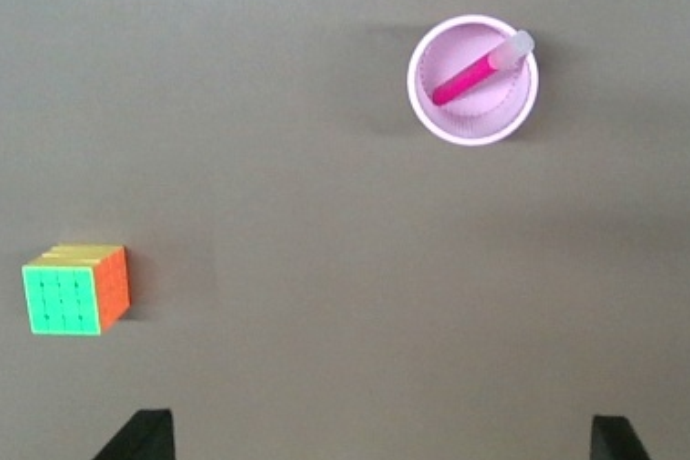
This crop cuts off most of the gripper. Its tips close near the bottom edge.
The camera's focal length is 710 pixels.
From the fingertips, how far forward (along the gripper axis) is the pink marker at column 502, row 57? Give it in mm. It's 331 millimetres.
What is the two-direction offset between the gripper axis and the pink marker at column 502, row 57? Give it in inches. Move the gripper 2.4 inches right and 4.8 inches up.
